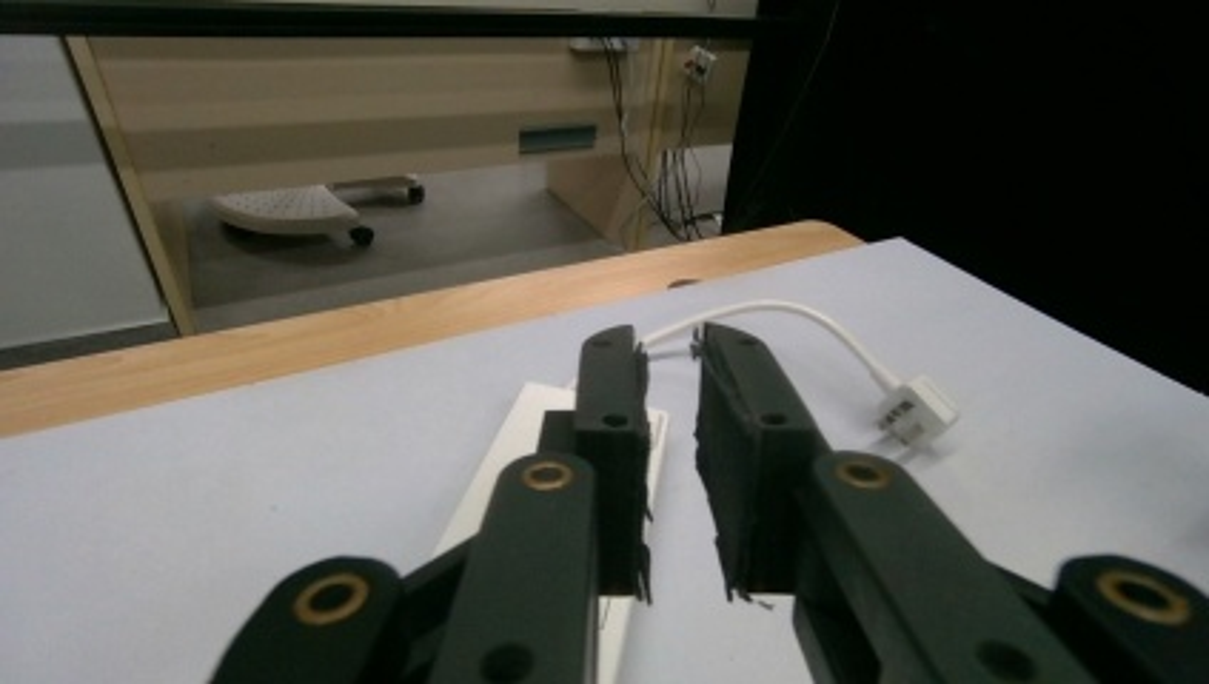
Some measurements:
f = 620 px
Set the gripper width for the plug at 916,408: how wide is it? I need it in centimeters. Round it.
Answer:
4 cm
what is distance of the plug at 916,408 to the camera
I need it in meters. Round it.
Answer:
0.36 m
